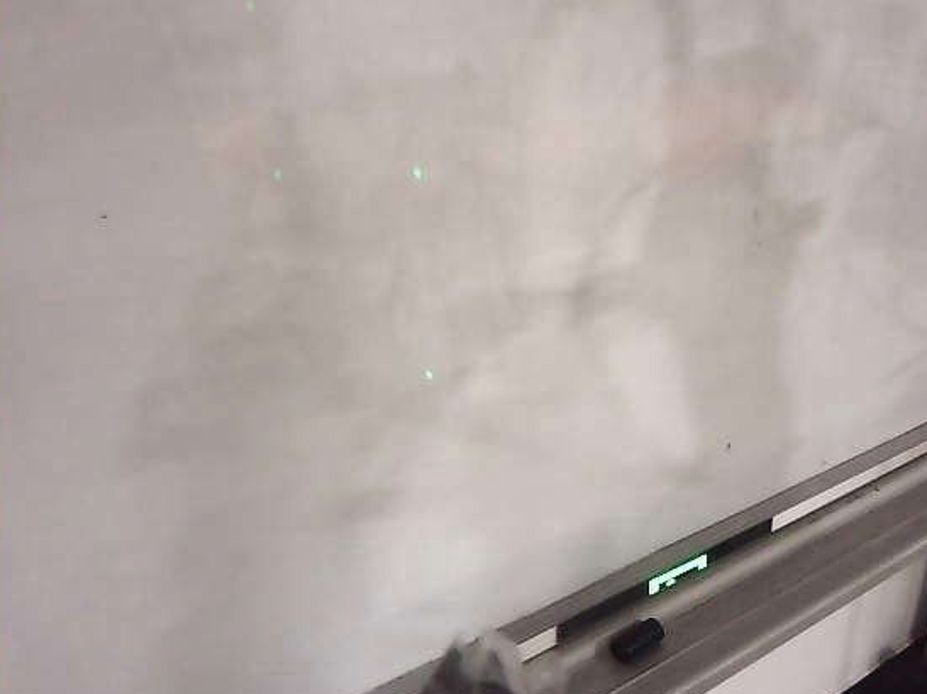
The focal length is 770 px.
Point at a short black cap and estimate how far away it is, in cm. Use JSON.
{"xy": [638, 638], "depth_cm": 46.7}
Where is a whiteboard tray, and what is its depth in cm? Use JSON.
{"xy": [865, 534], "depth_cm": 56.4}
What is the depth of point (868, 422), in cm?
57.6
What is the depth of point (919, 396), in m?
0.606
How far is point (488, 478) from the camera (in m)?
0.385
